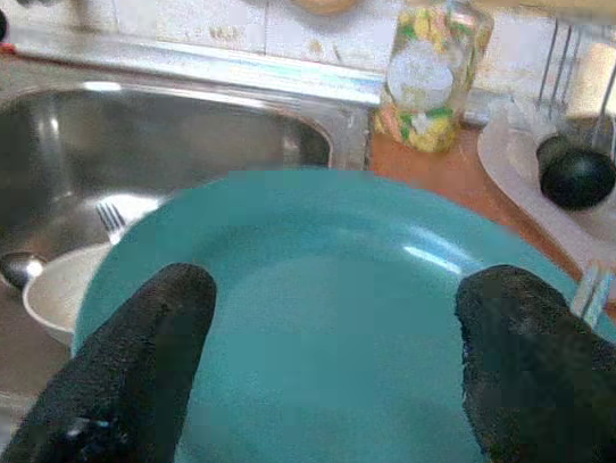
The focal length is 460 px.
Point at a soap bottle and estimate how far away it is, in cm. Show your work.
Pixel: (441, 35)
Edges: (394, 43), (474, 70)
Size in the image = √((474 − 394)² + (70 − 43)²) = 84 px
Actual size ≈ 7.5 cm
Distance = focal length × actual size / size in the image = 460 × 7.5 / 84 = 41.1 cm
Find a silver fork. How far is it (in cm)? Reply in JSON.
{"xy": [105, 208], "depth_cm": 54.5}
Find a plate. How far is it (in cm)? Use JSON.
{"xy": [325, 411], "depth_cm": 18.1}
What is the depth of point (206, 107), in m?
0.495
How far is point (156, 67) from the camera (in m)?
0.538
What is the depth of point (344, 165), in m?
0.392
